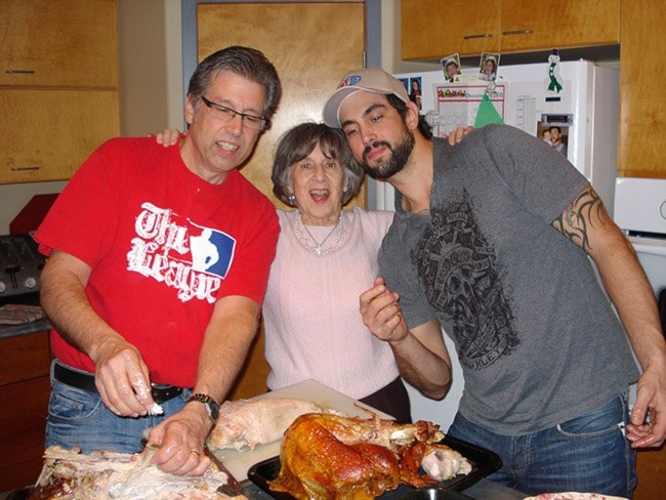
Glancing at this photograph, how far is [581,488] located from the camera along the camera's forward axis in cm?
163

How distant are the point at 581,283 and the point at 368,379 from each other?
74cm

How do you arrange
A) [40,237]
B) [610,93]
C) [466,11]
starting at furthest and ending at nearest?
[466,11] → [610,93] → [40,237]

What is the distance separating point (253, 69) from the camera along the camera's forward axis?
6.07 feet

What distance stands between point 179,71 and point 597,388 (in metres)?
2.81

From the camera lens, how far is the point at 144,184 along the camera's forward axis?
1852 mm

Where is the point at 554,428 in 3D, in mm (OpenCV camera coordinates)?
(541, 436, 1640)

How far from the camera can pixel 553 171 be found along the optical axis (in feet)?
5.42

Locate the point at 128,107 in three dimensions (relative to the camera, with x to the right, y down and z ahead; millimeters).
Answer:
(-1078, -754, 3543)

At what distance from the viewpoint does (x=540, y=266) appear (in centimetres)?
167

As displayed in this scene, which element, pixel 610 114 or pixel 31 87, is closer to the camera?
pixel 610 114

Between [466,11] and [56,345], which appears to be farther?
[466,11]

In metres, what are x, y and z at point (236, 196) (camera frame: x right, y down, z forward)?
(-0.28, -0.16, 1.97)

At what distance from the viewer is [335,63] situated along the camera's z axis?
356cm

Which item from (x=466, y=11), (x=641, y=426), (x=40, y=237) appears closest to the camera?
(x=641, y=426)

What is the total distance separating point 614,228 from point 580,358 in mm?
325

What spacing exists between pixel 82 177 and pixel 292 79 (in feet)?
6.56

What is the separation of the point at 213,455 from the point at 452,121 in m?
1.83

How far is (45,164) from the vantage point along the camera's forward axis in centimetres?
327

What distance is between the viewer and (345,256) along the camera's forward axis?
2197 mm

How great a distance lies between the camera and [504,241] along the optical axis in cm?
168

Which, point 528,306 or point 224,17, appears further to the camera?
point 224,17

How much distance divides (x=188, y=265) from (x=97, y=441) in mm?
524
